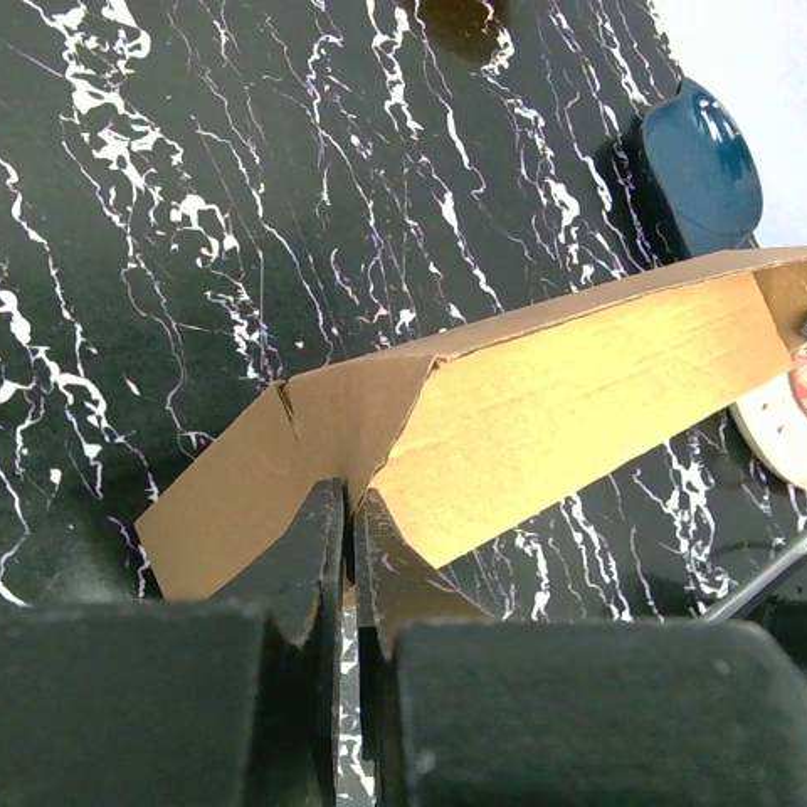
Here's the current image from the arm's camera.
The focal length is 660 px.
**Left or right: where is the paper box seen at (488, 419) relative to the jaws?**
right

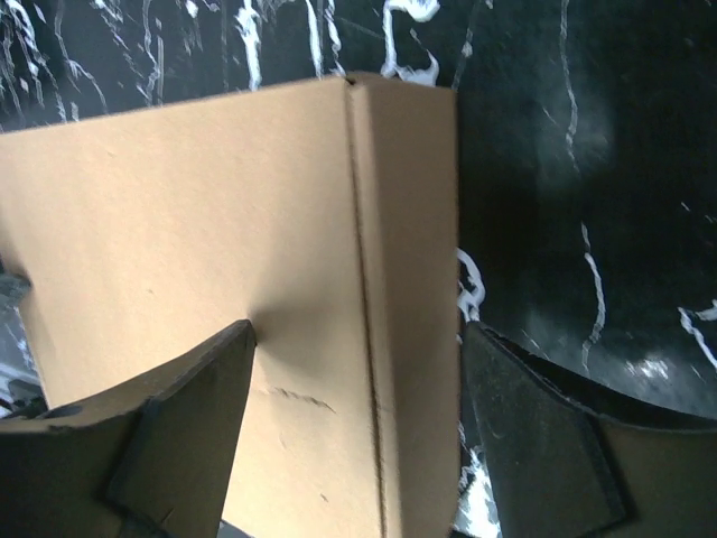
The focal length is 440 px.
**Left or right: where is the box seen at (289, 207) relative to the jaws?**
left

